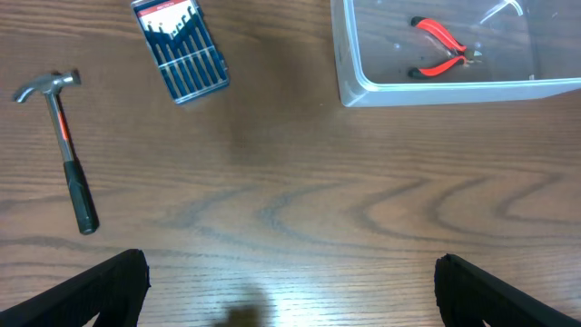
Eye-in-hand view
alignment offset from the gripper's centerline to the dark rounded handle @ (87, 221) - Left by 22.0 cm, down by 12.2 cm
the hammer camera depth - 32.8 cm
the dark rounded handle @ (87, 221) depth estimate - 31.5 cm
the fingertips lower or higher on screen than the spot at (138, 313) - Higher
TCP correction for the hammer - Left by 27.3 cm, up by 0.9 cm
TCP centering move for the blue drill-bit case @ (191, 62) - Left by 11.9 cm, up by 2.7 cm
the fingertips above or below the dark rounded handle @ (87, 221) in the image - Below
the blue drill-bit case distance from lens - 34.5 cm
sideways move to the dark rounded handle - Left by 22.0 cm
